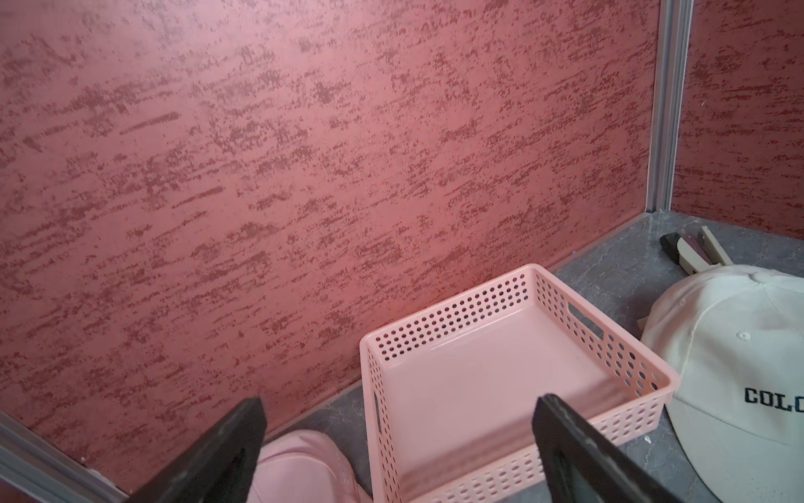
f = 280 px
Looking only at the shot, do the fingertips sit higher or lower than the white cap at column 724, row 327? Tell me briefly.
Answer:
In the shot, the fingertips appear lower than the white cap at column 724, row 327.
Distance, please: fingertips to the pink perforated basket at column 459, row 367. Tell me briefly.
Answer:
The gap is 415 mm.
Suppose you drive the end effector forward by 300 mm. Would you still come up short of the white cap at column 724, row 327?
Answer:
no
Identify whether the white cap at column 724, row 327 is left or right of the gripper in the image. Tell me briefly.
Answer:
Right, that's it.
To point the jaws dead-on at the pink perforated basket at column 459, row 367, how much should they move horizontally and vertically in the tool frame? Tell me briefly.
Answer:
Go 101 mm to the right and 291 mm down.
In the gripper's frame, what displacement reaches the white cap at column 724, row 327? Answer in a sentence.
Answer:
You'd move 341 mm to the right, 113 mm down and 166 mm forward.
